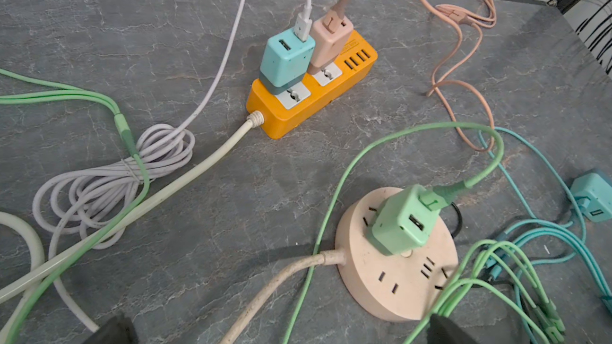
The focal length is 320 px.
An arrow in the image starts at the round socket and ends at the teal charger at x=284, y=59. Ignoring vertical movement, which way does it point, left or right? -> left
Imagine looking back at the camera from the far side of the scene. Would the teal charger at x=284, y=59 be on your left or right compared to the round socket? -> right
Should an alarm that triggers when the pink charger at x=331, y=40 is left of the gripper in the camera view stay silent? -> yes
